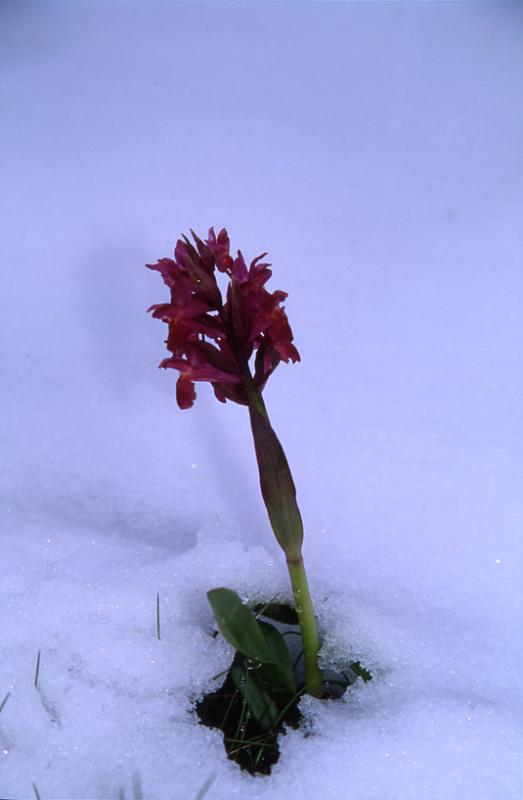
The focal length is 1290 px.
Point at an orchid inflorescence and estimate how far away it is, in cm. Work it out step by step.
Location: (231, 376)
Endpoints: (211, 228), (311, 692)
Size in the image = √((311 - 211)² + (692 - 228)²) = 475 px
True size ≈ 14.8 cm
Distance = focal length · true size / size in the image = 1290 · 14.8 / 475 = 40.2 cm
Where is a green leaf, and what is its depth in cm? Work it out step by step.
Location: (277, 485)
Endpoints: (251, 403), (295, 559)
Size in the image = √((295 - 251)² + (559 - 403)²) = 162 px
True size ≈ 5.2 cm
Distance = focal length · true size / size in the image = 1290 · 5.2 / 162 = 41.4 cm
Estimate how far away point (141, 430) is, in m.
0.54
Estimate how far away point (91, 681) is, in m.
0.44
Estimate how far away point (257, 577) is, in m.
0.47
